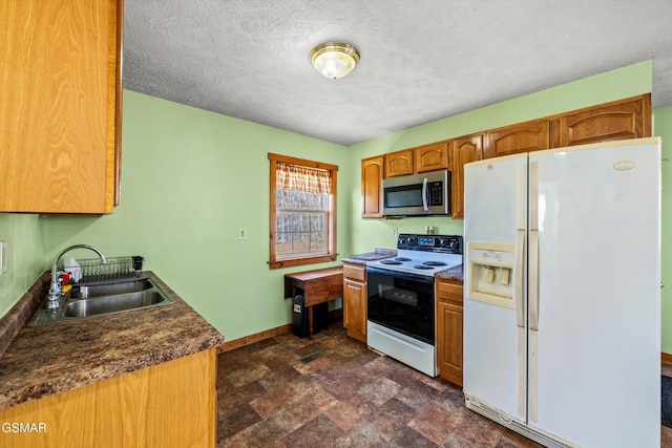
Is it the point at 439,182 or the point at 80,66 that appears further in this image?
the point at 439,182

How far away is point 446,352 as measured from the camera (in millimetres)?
2330

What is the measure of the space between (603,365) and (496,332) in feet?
1.71

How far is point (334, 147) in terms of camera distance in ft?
13.0

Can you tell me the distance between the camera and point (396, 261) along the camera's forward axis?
3.01 m

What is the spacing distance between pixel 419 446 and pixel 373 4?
2.51m

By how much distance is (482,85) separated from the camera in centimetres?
228

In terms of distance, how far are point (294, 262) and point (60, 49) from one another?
2.89 meters

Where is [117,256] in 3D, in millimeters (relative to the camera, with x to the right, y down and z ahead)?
(-1835, 273, 2359)

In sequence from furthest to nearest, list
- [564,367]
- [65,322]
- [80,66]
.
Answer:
1. [564,367]
2. [65,322]
3. [80,66]

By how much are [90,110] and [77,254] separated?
2016 mm

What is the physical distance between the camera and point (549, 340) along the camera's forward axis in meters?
1.67

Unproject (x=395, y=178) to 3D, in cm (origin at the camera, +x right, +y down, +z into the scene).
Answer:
(66, -50, 314)

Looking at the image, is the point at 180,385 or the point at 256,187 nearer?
the point at 180,385

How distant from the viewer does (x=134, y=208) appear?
245 centimetres

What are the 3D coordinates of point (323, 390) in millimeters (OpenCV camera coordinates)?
(-97, 1335, 2252)

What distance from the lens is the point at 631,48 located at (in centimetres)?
179

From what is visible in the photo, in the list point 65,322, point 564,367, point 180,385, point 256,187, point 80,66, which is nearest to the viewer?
point 80,66

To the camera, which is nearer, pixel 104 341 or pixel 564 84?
pixel 104 341

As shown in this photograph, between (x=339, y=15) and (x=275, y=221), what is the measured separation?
2244 mm

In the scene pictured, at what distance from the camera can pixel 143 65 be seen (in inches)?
79.3

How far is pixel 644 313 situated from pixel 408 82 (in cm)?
203

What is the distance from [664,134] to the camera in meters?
2.68
